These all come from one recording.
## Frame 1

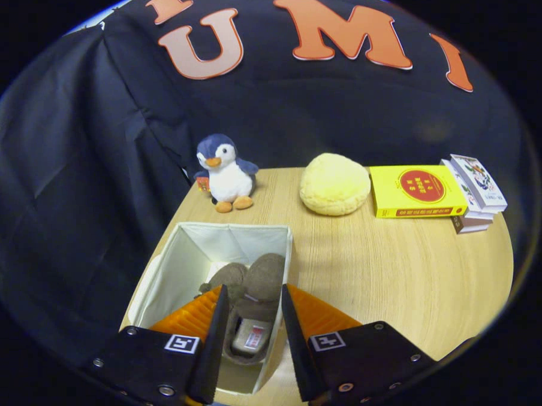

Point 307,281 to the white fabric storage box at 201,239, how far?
0.227 meters
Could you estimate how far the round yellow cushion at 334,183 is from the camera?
0.409 meters
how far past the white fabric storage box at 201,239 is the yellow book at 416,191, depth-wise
0.078 meters
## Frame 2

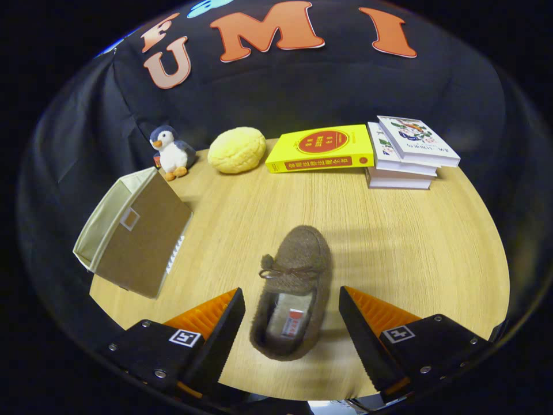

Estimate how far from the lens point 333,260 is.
0.288 meters
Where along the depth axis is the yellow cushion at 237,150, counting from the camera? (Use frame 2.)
0.474 meters
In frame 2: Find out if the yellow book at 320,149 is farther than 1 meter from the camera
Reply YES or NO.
NO
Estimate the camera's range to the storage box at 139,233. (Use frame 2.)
0.300 meters
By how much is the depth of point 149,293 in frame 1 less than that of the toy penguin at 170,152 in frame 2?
0.346 meters
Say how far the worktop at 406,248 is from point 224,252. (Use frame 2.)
0.342 meters
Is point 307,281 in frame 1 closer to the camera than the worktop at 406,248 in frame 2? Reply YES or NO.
NO
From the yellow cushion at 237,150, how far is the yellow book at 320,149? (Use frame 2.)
0.215 meters
